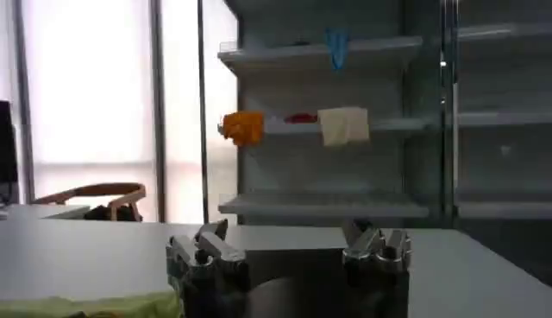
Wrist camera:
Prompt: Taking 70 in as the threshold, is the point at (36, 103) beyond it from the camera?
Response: yes

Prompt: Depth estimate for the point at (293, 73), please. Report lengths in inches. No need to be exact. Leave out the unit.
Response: 60

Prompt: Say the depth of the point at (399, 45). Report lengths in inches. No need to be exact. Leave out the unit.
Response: 46

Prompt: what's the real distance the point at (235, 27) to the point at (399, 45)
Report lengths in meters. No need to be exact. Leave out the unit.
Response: 0.92

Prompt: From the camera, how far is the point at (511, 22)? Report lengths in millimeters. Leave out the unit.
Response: 1070

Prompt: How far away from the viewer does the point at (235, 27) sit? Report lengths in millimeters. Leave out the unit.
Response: 1628

